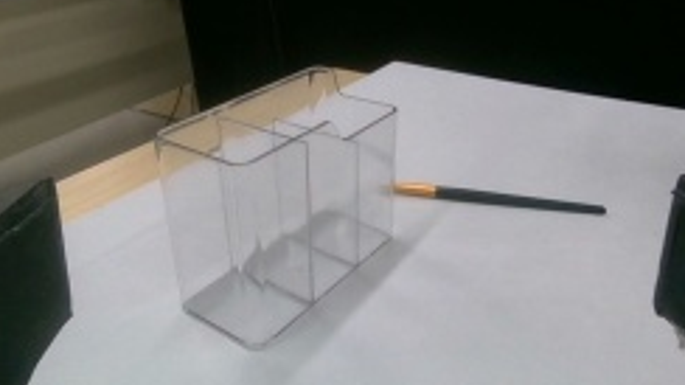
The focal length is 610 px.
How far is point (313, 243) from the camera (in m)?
0.303
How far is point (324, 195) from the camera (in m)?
0.300
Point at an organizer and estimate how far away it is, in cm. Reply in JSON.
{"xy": [276, 164], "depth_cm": 26.4}
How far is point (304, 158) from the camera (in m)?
0.279
